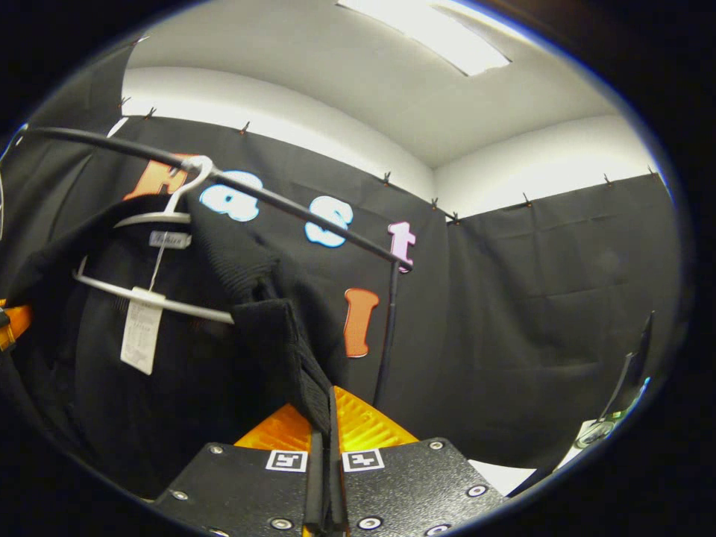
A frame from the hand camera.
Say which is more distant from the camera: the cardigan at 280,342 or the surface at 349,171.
the surface at 349,171
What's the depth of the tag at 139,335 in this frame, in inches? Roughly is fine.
6 inches
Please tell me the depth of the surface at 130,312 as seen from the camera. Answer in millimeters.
160 millimeters
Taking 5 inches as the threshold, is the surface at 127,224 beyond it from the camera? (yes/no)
yes
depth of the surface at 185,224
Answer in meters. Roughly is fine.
0.19 meters
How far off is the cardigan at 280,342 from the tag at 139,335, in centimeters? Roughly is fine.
20 centimeters
